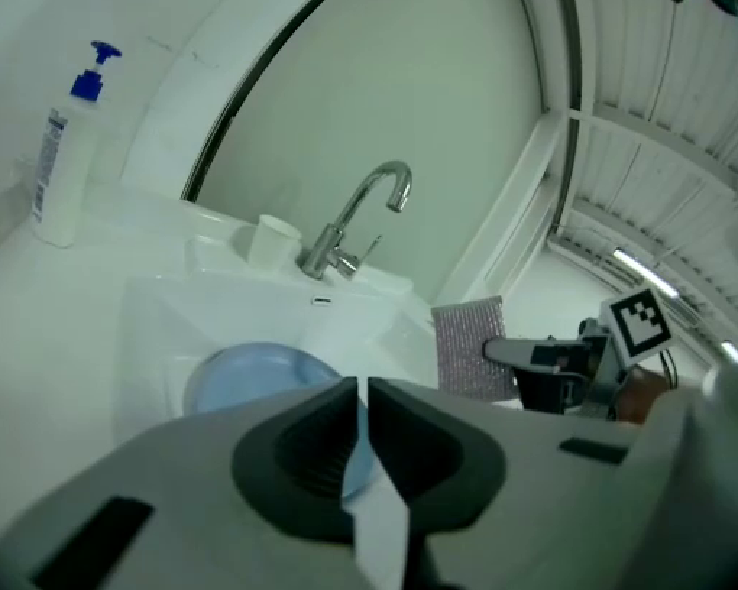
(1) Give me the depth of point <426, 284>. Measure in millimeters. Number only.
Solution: 1331
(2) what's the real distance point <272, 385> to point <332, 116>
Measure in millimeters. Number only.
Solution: 587
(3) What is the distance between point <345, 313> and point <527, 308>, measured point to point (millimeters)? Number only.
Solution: 4354
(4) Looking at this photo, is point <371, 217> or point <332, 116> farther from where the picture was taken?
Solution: point <371, 217>
